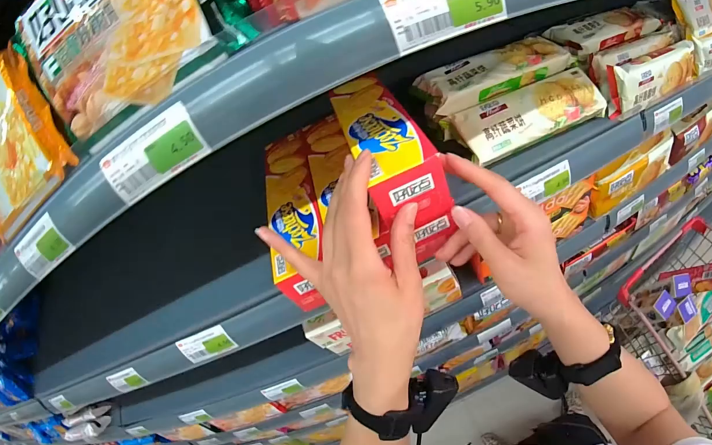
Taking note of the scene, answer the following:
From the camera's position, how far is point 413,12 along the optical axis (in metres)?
0.187

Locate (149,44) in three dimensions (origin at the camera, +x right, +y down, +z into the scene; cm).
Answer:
(-12.6, -9.9, 16.5)

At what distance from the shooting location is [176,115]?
0.195m

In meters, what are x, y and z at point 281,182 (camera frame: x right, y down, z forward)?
(-0.083, -0.043, 0.391)

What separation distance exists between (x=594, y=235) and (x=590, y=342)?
0.392 meters

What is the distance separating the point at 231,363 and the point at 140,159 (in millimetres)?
489

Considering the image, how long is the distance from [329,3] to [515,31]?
0.543m

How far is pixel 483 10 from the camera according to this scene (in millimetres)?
190

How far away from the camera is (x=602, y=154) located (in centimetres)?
36.4

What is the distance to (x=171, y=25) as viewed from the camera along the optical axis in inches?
6.38

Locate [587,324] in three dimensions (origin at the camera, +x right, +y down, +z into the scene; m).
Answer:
(0.192, 0.090, 0.248)

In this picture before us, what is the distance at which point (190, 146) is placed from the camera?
8.17 inches

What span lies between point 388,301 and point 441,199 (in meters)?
0.088

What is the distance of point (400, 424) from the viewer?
0.276 m

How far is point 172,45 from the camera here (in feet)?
0.561

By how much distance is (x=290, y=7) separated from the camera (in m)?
0.176

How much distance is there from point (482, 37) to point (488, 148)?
1.107ft
